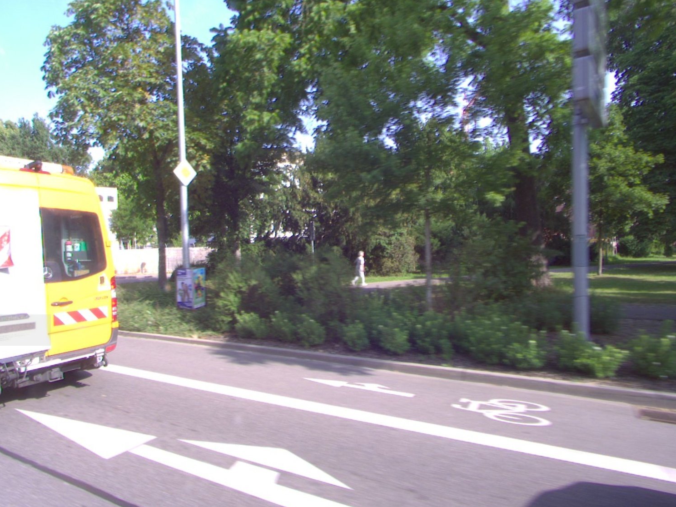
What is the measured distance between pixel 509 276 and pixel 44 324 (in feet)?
25.7

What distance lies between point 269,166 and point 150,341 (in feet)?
41.7

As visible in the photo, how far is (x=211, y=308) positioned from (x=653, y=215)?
2386 cm

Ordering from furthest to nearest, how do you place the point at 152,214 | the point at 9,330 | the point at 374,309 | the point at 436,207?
the point at 152,214
the point at 436,207
the point at 374,309
the point at 9,330

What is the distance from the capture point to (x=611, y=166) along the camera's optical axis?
77.7 feet

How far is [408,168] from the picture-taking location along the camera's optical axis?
28.0ft

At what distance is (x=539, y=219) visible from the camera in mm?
15018

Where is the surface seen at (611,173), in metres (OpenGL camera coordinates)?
(14.20, 3.99, -24.49)

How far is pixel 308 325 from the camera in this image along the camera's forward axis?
7536 mm

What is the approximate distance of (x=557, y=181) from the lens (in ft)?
82.6

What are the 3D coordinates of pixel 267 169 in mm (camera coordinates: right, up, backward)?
(-3442, 3920, -21401)

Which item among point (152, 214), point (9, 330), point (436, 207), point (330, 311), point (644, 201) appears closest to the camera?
point (9, 330)

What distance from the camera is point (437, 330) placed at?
669 centimetres

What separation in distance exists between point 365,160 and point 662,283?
19.9m

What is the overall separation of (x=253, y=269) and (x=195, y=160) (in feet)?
15.1

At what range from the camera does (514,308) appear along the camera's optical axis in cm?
794

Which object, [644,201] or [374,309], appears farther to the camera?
[644,201]

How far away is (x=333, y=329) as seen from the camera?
7757 millimetres

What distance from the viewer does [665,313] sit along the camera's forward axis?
10.7m

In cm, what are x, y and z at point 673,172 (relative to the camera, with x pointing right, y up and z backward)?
(2090, 486, -2972)

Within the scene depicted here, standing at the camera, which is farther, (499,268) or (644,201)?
(644,201)

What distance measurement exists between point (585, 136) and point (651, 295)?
11493 millimetres

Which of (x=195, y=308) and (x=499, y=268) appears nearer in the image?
(x=499, y=268)
